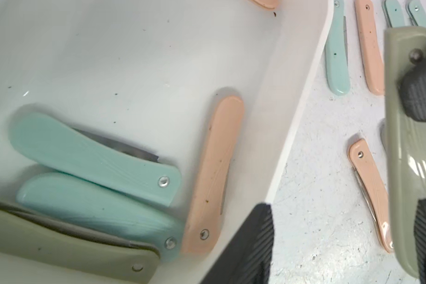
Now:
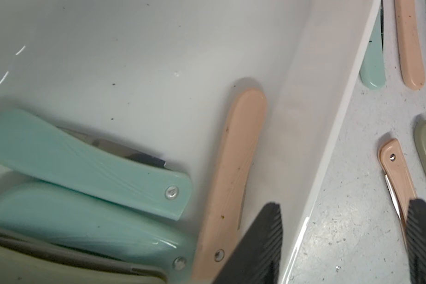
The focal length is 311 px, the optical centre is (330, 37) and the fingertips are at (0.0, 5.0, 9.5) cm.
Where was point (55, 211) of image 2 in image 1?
[69, 195]
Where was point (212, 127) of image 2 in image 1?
[196, 127]
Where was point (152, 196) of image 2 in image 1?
[147, 185]
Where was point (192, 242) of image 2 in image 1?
[181, 225]
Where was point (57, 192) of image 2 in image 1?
[70, 181]
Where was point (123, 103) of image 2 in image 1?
[123, 109]
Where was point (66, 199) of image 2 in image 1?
[77, 187]
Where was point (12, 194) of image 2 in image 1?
[35, 181]
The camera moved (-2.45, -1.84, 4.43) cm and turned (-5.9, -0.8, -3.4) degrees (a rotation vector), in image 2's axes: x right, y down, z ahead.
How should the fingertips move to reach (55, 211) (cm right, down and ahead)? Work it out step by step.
Same point in image 1: (69, 195)
Lens distortion: small
Without the rotation = (69, 195) rotated by (5.9, 0.8, 3.4) degrees = (80, 141)
Shift in y = 141 − 211 = -70 px
Pixels from centre = 141 − 37 = 104 px
Depth = (focal length × move down − pixels from centre × move ahead) ÷ shift = (311 × (-1.84) − 104 × 4.43) ÷ (-70) = (-572.24 − 460.72) ÷ (-70) = -1032.96 ÷ (-70) = 14.8 cm
Right of the camera ≈ -13.2 cm
Down from the camera ≈ 7.8 cm
From the fingertips = (right, down, depth) − fingertips = (-13.2, 7.8, 14.8) − (0.0, 5.0, 9.5) = (-13.2, 2.8, 5.3) cm
Between the fingers? no
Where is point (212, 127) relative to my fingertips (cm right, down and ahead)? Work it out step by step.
Same point in image 1: (196, 127)
Lens distortion: small
Without the rotation = (196, 127) rotated by (5.9, 0.8, 3.4) degrees = (200, 85)
Shift in y = 85 − 127 = -42 px
Pixels from centre = 85 − 37 = 48 px
Depth = (focal length × move down − pixels from centre × move ahead) ÷ shift = (311 × (-1.84) − 48 × 4.43) ÷ (-42) = (-572.24 − 212.64) ÷ (-42) = -784.88 ÷ (-42) = 18.7 cm
Right of the camera ≈ -7.1 cm
Down from the camera ≈ 5.1 cm
From the fingertips = (right, down, depth) − fingertips = (-7.1, 5.1, 18.7) − (0.0, 5.0, 9.5) = (-7.1, 0.1, 9.2) cm
Between the fingers? no
